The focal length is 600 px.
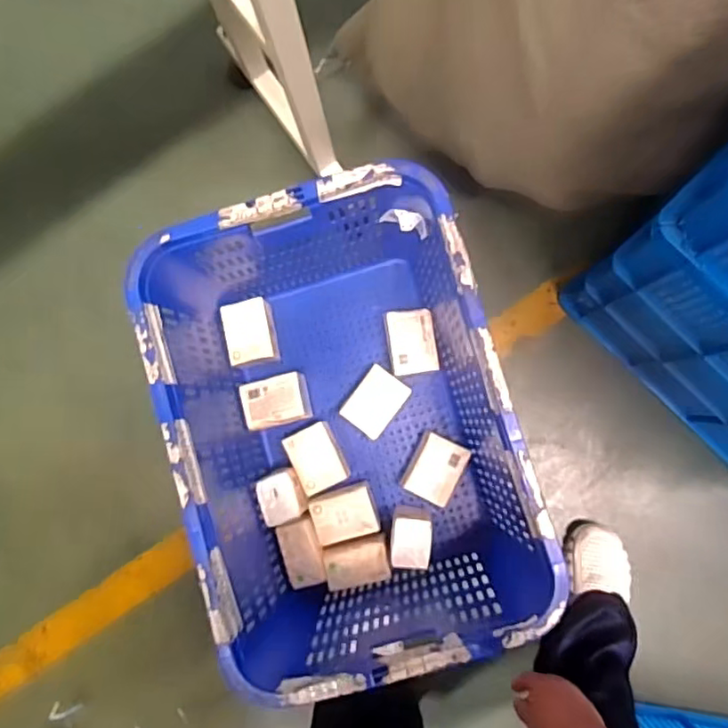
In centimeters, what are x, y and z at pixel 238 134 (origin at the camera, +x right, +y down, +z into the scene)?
(-26.4, -48.3, 127.0)

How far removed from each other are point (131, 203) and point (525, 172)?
83.3 cm

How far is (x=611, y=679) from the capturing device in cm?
96.5

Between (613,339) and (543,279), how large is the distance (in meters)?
0.189

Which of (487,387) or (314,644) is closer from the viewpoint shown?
(487,387)

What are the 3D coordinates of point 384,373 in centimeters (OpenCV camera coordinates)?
(4.0, 1.8, 114.6)

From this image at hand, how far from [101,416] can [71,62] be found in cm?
83.6

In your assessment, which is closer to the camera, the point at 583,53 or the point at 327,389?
the point at 583,53

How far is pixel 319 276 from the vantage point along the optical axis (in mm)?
1206

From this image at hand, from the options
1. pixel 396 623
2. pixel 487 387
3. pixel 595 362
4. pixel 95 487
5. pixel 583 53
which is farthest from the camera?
pixel 95 487

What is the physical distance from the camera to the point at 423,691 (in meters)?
1.156

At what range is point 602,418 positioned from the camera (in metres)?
1.188

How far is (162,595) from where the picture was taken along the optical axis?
48.83 inches

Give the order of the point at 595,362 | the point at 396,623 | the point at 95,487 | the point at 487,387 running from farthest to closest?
the point at 95,487 → the point at 595,362 → the point at 396,623 → the point at 487,387

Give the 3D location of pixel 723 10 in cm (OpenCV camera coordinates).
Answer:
(36.7, -36.1, 61.5)

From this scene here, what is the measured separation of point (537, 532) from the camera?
2.762ft

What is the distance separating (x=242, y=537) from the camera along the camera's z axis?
99.9 centimetres

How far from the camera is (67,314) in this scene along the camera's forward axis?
133.9 cm

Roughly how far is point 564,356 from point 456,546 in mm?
433

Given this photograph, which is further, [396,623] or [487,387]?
[396,623]

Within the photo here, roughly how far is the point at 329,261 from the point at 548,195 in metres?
0.408

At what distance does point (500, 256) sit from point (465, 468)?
0.429m

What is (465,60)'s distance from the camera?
81.4cm
